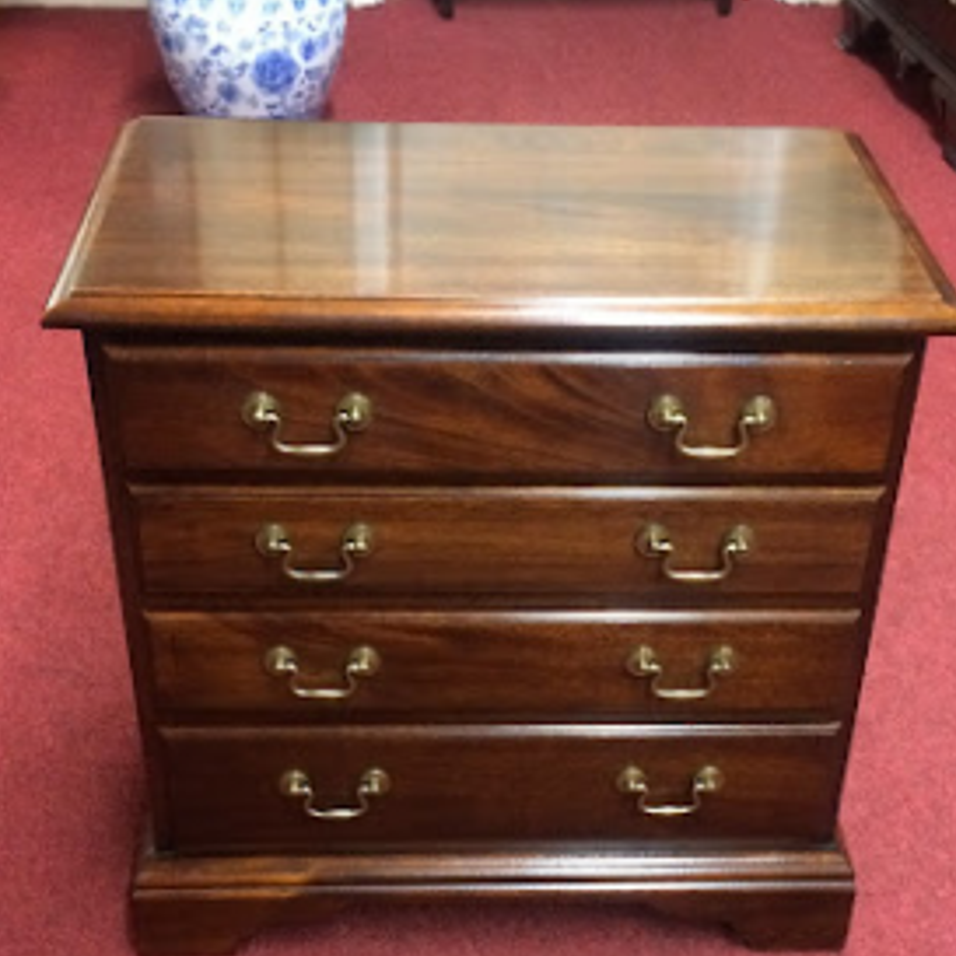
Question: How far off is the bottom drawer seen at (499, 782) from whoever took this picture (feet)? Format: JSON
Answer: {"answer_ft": 7.9}

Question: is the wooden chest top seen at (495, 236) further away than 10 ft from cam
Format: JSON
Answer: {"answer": false}

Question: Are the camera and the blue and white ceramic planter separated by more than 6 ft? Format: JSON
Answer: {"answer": true}

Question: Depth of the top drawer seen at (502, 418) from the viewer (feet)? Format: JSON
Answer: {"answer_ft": 7.2}

